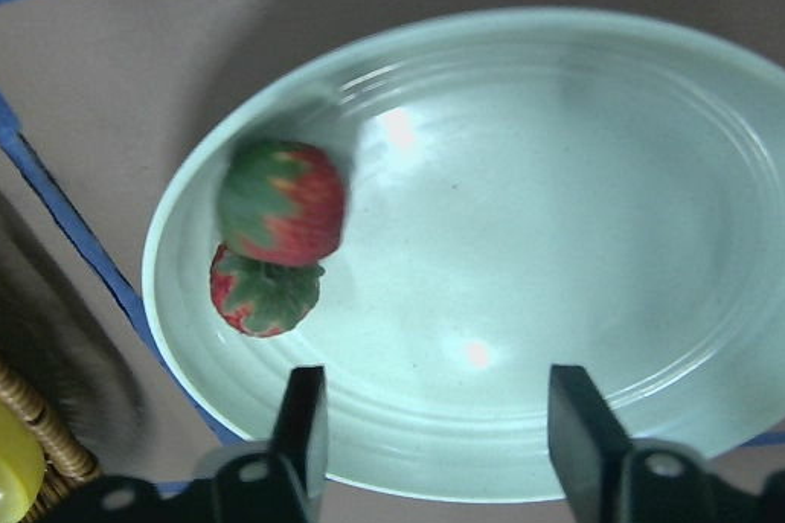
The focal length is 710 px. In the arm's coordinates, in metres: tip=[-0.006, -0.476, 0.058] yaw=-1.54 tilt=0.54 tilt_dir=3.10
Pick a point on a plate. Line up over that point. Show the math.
Plate: pixel (608, 192)
Going straight down, the gripper lands at: (439, 233)
Error right in the picture ≈ 0.043 m
Error up in the picture ≈ 0.015 m
Picture right, in the arm's axes = (cos(yaw), sin(yaw)) = (cos(-1.54), sin(-1.54)) = (0.031, -1.000)
Picture up, in the arm's axes = (-sin(yaw), cos(yaw)) = (1.000, 0.031)
Move = error right × picture right + error up × picture up = 0.043 × (0.031, -1.000) + 0.015 × (1.000, 0.031) = (0.016, -0.043) m
Target = tip + move = (-0.006, -0.476) + (0.016, -0.043) = (0.010, -0.519) m
Length of the move = √(0.016² + (-0.043)²) = 0.046 m
Lined up before moving (within 0.02 m)? 0.046 ≥ 0.02, so no
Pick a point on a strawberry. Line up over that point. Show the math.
Strawberry: pixel (282, 192)
Going straight down, the gripper lands at: (439, 233)
Error right in the picture ≈ -0.038 m
Error up in the picture ≈ 0.028 m
Picture right, in the arm's axes = (cos(yaw), sin(yaw)) = (cos(-1.54), sin(-1.54)) = (0.031, -1.000)
Picture up, in the arm's axes = (-sin(yaw), cos(yaw)) = (1.000, 0.031)
Move = error right × picture right + error up × picture up = -0.038 × (0.031, -1.000) + 0.028 × (1.000, 0.031) = (0.027, 0.039) m
Target = tip + move = (-0.006, -0.476) + (0.027, 0.039) = (0.021, -0.437) m
Length of the move = √(0.027² + 0.039²) = 0.047 m
Lined up before moving (within 0.02 m)? 0.047 ≥ 0.02, so no
